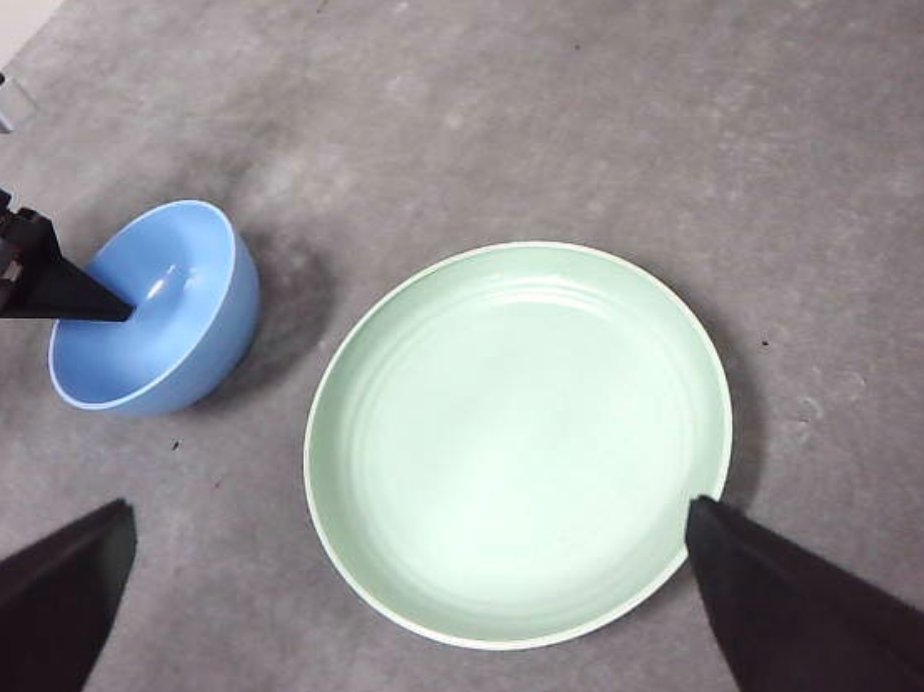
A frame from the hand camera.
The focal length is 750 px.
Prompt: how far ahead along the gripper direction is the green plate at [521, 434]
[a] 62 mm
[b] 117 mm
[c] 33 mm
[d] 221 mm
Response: d

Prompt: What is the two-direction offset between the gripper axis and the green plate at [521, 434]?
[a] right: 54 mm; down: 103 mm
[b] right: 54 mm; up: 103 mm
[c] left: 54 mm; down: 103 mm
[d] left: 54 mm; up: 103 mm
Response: a

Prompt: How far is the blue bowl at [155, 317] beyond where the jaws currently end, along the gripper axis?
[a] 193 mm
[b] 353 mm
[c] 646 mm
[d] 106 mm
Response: b

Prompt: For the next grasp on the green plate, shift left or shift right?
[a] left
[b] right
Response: b

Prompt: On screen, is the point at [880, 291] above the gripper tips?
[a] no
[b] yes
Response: b

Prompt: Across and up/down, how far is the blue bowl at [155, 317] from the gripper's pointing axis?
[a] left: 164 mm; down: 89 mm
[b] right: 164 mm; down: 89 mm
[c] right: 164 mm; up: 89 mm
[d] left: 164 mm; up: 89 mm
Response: a

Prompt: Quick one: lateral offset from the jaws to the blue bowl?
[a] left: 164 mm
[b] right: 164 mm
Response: a

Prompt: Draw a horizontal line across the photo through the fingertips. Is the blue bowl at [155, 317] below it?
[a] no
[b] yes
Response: a

